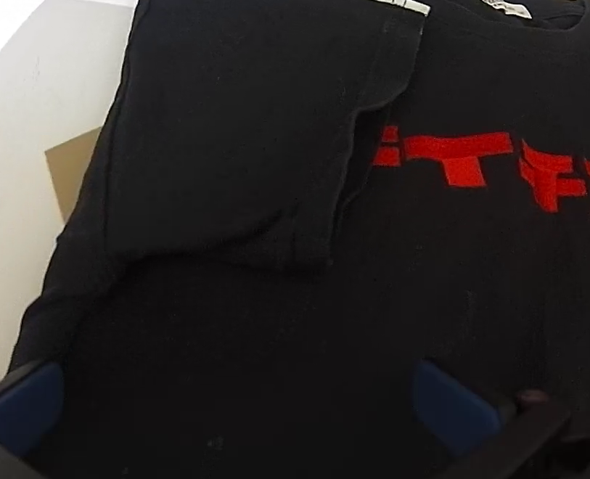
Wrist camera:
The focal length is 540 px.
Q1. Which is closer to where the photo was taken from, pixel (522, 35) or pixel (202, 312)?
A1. pixel (202, 312)

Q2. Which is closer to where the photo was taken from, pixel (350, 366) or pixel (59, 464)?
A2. pixel (59, 464)

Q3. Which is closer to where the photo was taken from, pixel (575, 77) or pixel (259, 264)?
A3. pixel (259, 264)

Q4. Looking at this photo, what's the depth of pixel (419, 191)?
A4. 20 centimetres

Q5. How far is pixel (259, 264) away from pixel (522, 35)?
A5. 19 centimetres

